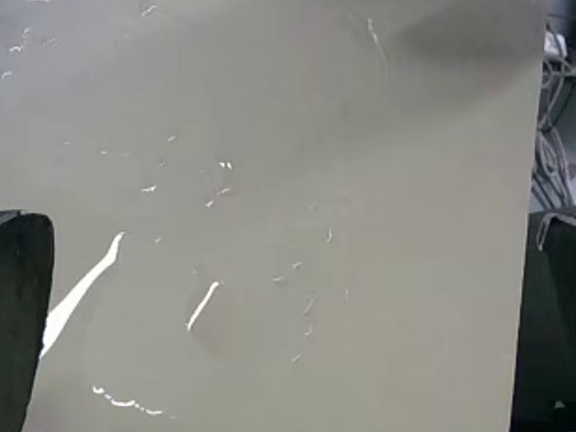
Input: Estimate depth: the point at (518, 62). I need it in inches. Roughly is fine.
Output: Roughly 11 inches from the viewpoint.
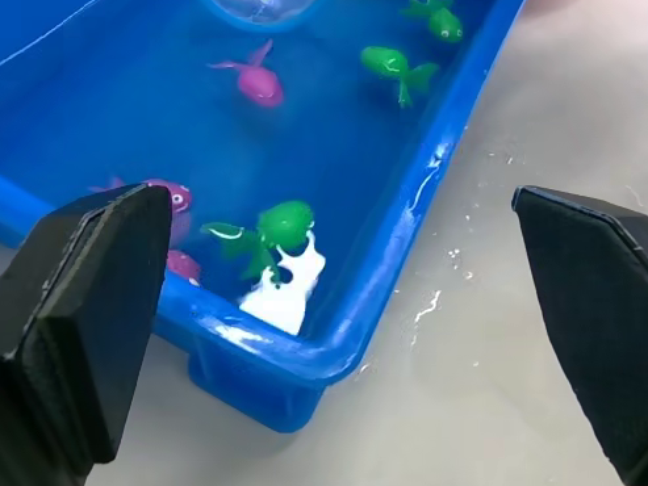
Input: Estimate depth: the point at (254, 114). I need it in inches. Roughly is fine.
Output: Roughly 9 inches from the viewpoint.
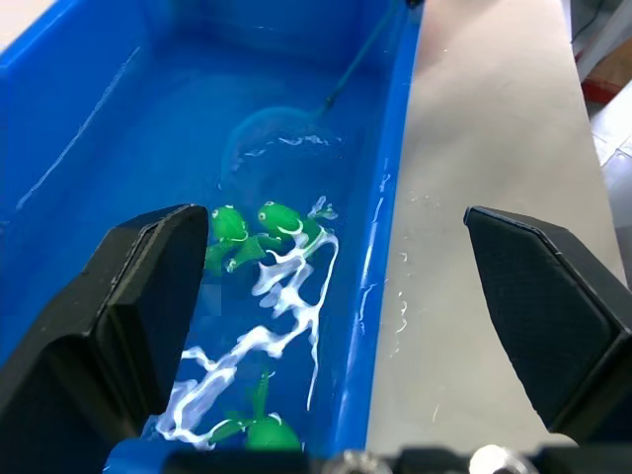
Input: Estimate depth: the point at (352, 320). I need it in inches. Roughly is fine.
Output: Roughly 5 inches from the viewpoint.
